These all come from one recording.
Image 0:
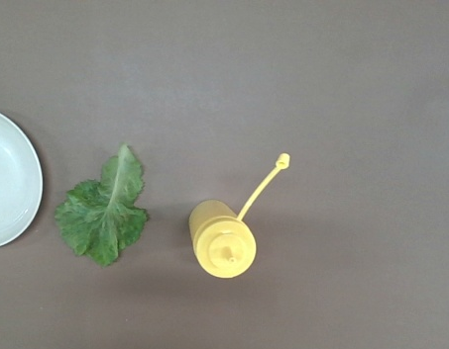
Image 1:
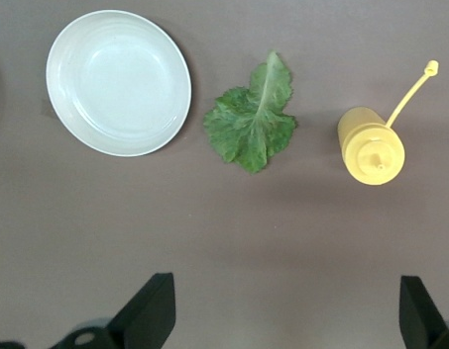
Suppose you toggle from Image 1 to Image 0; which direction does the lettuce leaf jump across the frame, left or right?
left
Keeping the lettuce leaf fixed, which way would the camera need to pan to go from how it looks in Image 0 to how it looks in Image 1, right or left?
left
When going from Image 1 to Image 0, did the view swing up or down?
up
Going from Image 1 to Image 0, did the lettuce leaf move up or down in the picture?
down
